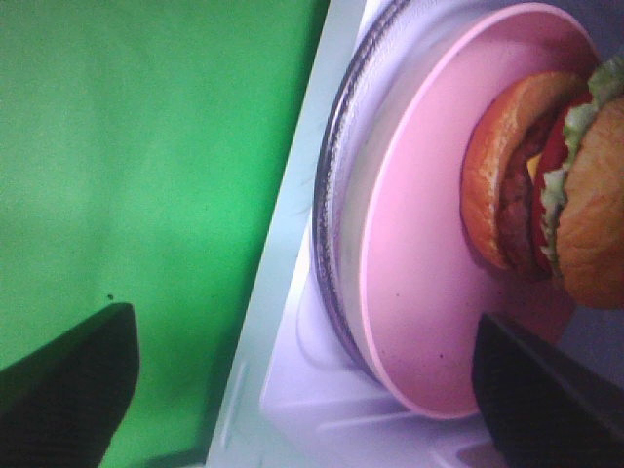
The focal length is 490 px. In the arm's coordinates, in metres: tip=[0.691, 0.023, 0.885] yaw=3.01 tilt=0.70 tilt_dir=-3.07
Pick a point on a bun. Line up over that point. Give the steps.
Bun: at (590, 233)
Going straight down, the gripper lands at: (133, 242)
Gap right in the image ≈ 0.136 m
Gap up in the image ≈ 0.007 m
Image right, in the arm's axes = (cos(yaw), sin(yaw)) = (cos(3.01), sin(3.01)) = (-0.991, 0.131)
Image up, in the arm's axes = (-sin(yaw), cos(yaw)) = (-0.131, -0.991)
Move = gap right × image right + gap up × image up = 0.136 × (-0.991, 0.131) + 0.007 × (-0.131, -0.991) = (-0.136, 0.011) m
Goal = tip + move = (0.691, 0.023) + (-0.136, 0.011) = (0.555, 0.034) m
Distance to move = √((-0.136)² + 0.011²) = 0.136 m
Already lined up (within 0.02 m)? 0.136 ≥ 0.02, so no
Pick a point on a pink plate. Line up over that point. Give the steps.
Pink plate: at (416, 287)
Going straight down, the gripper lands at: (133, 242)
Gap right in the image ≈ 0.118 m
Gap up in the image ≈ -0.032 m
Image right, in the arm's axes = (cos(yaw), sin(yaw)) = (cos(3.01), sin(3.01)) = (-0.991, 0.131)
Image up, in the arm's axes = (-sin(yaw), cos(yaw)) = (-0.131, -0.991)
Move = gap right × image right + gap up × image up = 0.118 × (-0.991, 0.131) + (-0.032) × (-0.131, -0.991) = (-0.113, 0.047) m
Goal = tip + move = (0.691, 0.023) + (-0.113, 0.047) = (0.578, 0.070) m
Distance to move = √((-0.113)² + 0.047²) = 0.122 m
Already lined up (within 0.02 m)? 0.122 ≥ 0.02, so no
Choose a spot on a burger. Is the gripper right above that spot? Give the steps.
Burger: at (542, 171)
Going straight down, the gripper lands at: (133, 242)
Gap right in the image ≈ 0.139 m
Gap up in the image ≈ 0.030 m
Image right, in the arm's axes = (cos(yaw), sin(yaw)) = (cos(3.01), sin(3.01)) = (-0.991, 0.131)
Image up, in the arm's axes = (-sin(yaw), cos(yaw)) = (-0.131, -0.991)
Move = gap right × image right + gap up × image up = 0.139 × (-0.991, 0.131) + 0.030 × (-0.131, -0.991) = (-0.142, -0.012) m
Goal = tip + move = (0.691, 0.023) + (-0.142, -0.012) = (0.549, 0.011) m
Distance to move = √((-0.142)² + (-0.012)²) = 0.143 m
Lined up (within 0.02 m)? 0.143 ≥ 0.02, so no
